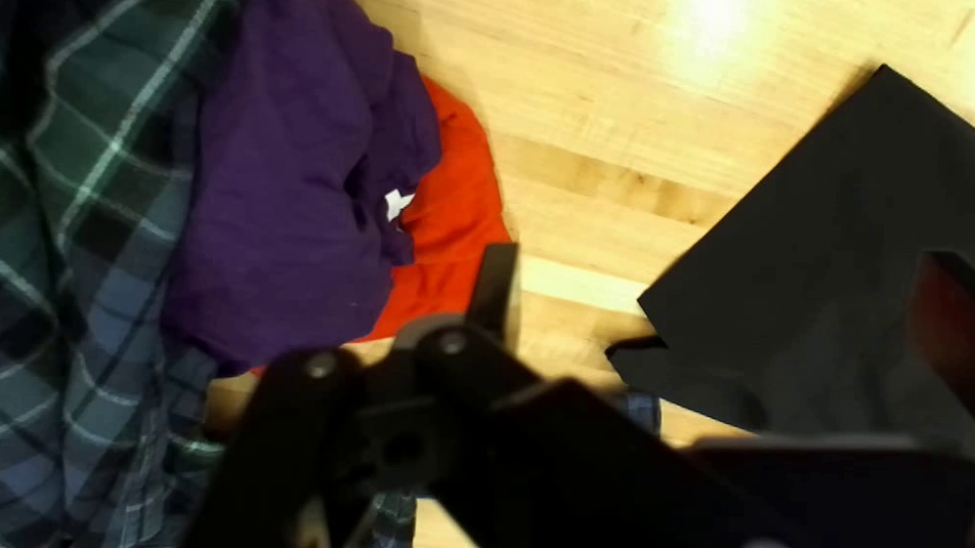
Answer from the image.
**Question:** At a 20 cm opening, is the purple garment near (320, 134) too wide for the gripper fingers? Reply YES or NO.
**Answer:** NO.

**Question:** Where is the purple garment near (320, 134) relative to the black cloth near (781, 354) in the image, left or right?
**Answer:** Left.

**Question:** Which vertical direction in the image is the black cloth near (781, 354) from the purple garment near (320, 134)? Answer up or down.
**Answer:** Down.

**Question:** compared to the black cloth near (781, 354), is the purple garment near (320, 134) closer to or farther from the camera?
**Answer:** Closer.

